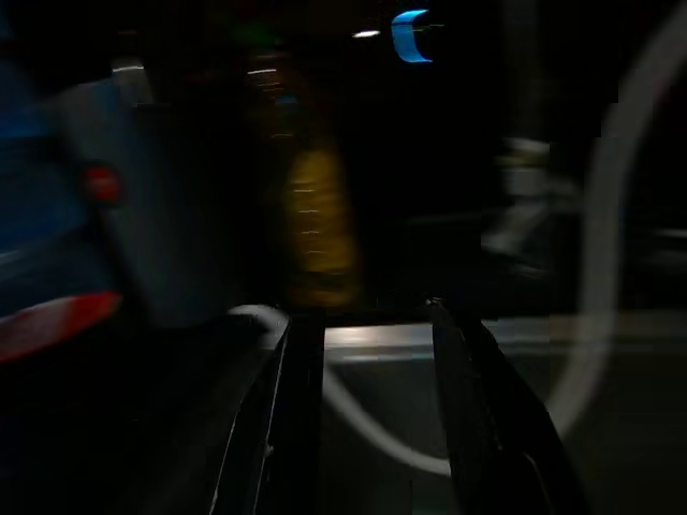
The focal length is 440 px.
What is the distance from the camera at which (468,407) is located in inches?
2.99

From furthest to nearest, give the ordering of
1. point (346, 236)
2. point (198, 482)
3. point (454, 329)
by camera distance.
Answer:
1. point (346, 236)
2. point (198, 482)
3. point (454, 329)

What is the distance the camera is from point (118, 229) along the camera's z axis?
1.418 feet

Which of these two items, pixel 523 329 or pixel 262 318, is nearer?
pixel 523 329

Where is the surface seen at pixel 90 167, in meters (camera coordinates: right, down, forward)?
(-0.241, -0.074, 0.415)

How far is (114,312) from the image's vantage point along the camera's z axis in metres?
0.36

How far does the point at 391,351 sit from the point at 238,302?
175mm

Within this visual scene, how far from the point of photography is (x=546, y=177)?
12.97 inches

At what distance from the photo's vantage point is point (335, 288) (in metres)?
0.44

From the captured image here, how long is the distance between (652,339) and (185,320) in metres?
0.41

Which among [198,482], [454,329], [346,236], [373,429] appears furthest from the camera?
[346,236]

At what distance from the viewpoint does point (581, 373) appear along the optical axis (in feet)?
1.08

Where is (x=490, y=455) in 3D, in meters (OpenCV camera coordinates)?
(0.022, 0.032, 0.066)

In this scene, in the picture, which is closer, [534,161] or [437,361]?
[437,361]

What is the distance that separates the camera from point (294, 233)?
1.472ft

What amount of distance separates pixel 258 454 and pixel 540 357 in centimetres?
32.5

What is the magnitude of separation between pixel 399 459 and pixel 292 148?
29.2 centimetres

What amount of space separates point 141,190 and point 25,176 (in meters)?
0.16

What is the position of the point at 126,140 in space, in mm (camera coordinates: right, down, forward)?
(-198, -97, 397)

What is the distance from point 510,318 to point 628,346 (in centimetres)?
8.4

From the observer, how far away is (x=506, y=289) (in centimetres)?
38.2

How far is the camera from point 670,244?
354 millimetres
